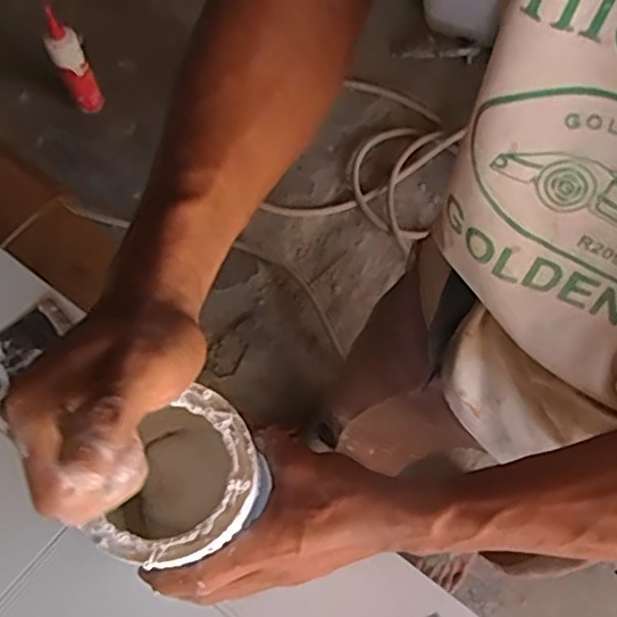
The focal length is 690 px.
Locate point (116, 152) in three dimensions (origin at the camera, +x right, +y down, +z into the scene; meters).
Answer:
(-0.422, -0.335, 1.658)

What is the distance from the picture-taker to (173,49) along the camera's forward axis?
5.984ft

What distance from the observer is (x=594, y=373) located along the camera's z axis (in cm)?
39.1

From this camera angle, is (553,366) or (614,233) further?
(553,366)

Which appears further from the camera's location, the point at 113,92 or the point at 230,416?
the point at 113,92

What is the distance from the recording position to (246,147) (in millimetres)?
392

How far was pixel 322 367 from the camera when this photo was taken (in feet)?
4.668

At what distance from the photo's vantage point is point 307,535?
41.1 cm

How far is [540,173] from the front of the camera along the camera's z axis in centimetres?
33.8

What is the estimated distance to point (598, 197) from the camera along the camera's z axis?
33.3 centimetres

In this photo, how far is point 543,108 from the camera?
12.32 inches

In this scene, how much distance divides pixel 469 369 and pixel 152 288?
28.3cm

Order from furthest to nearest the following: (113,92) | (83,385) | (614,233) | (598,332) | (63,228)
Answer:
(113,92) > (63,228) > (598,332) > (614,233) > (83,385)

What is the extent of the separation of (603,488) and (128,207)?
1.340 metres

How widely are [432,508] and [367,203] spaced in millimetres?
1234

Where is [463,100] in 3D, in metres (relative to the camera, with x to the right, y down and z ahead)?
(0.364, -0.473, 1.663)

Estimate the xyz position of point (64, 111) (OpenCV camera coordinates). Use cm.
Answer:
(-54.7, -43.2, 171.4)

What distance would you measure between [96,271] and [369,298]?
0.890 m

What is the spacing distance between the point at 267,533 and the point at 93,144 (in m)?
1.395

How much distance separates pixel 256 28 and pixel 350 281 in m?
1.113

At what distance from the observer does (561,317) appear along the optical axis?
0.391 metres

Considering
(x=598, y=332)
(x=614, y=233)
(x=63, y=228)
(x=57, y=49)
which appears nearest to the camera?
(x=614, y=233)
